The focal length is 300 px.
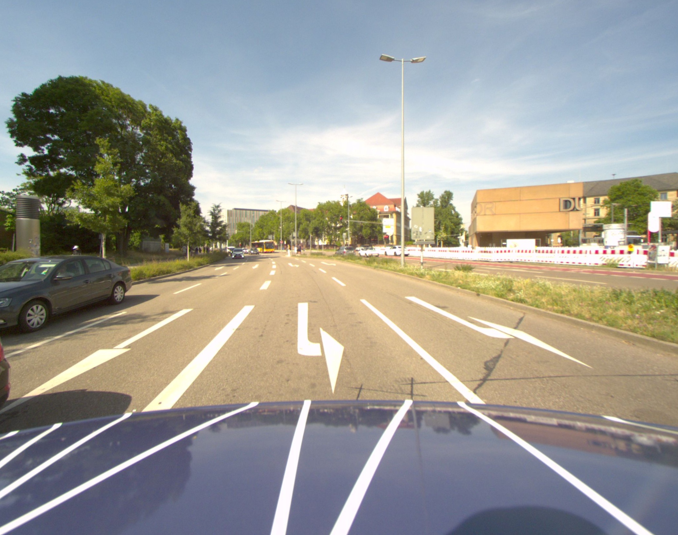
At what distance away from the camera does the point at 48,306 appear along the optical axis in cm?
556

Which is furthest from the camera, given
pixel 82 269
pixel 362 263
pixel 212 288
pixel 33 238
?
pixel 362 263

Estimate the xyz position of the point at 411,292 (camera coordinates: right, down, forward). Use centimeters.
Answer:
(229, 82, 1017)

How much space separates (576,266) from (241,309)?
20.9 meters

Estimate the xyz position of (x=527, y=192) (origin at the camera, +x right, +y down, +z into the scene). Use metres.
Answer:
(19.46, -8.01, 33.42)

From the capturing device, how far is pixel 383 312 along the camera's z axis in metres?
7.39

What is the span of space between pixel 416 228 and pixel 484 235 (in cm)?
2703

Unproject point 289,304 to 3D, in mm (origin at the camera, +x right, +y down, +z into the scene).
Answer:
(-1452, 1032, 8390)

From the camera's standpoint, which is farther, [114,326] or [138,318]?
[138,318]

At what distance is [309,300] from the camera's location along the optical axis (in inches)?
353

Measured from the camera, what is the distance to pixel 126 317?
6.99 metres

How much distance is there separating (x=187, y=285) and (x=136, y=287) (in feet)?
7.50

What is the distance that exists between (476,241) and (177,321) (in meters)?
38.1

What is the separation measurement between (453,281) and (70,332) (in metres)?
12.1

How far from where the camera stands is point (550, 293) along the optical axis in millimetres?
9122

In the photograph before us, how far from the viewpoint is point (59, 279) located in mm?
6385

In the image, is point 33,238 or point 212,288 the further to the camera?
point 33,238

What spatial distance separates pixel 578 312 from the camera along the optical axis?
710cm

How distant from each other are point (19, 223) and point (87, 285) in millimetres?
13077

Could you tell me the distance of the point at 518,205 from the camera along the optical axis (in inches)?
1328

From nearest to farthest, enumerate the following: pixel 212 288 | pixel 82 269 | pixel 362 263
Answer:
pixel 82 269 < pixel 212 288 < pixel 362 263

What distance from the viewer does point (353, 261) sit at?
1046 inches

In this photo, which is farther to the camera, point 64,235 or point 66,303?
point 64,235
